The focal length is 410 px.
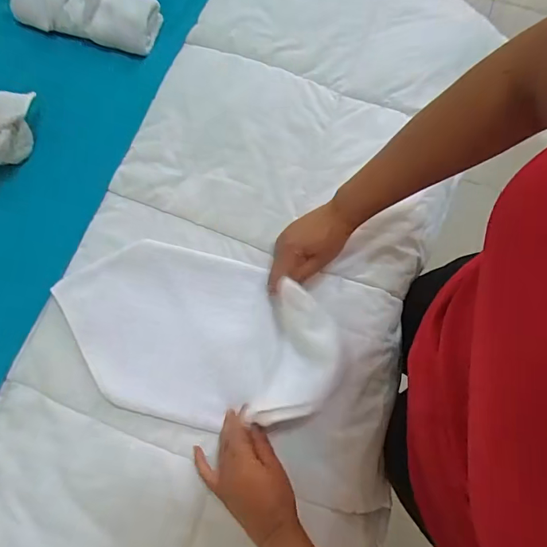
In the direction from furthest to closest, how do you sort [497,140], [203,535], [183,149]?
[183,149], [203,535], [497,140]

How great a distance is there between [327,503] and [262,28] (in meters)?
0.678

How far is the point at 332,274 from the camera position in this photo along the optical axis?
57.8cm

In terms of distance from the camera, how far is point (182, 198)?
0.581 metres

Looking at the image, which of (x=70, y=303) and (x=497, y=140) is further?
(x=70, y=303)

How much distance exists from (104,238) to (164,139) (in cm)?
17.0

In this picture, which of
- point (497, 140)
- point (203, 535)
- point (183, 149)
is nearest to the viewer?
point (497, 140)

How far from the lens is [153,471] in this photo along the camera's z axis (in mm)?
493

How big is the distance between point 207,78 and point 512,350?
559mm

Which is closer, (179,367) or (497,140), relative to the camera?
(497,140)

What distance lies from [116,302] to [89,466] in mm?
194

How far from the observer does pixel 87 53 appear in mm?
680

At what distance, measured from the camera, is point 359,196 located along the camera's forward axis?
0.471 m

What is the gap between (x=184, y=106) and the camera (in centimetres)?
59.1

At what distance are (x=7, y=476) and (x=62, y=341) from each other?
0.530 feet

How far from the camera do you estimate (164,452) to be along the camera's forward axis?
0.502m

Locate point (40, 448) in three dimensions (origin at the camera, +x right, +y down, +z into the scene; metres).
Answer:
(-0.281, 0.210, 0.489)

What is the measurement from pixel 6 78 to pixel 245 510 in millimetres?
771

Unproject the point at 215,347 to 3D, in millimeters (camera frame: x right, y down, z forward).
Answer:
(-76, 95, 534)

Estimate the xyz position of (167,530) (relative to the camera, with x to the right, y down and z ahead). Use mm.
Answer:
(-122, 293, 478)

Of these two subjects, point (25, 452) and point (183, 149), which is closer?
point (25, 452)

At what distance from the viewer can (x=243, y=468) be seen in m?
0.457

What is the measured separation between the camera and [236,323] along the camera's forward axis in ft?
1.782
